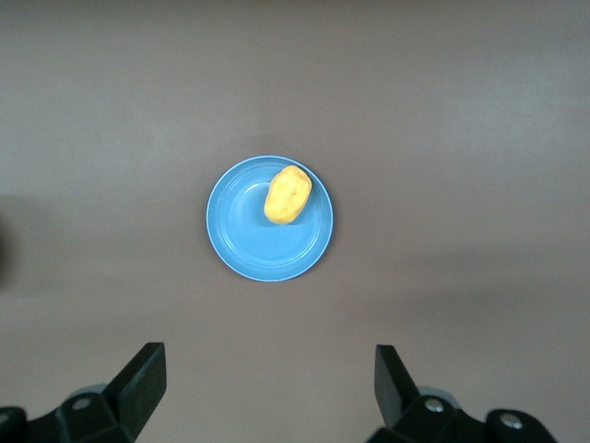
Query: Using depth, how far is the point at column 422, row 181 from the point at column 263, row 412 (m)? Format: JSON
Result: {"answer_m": 0.479}
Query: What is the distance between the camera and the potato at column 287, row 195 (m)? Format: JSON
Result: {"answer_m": 0.526}
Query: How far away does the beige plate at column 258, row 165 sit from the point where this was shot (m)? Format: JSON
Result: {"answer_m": null}
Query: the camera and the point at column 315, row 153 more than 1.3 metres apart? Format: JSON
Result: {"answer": false}
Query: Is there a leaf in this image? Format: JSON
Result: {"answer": false}
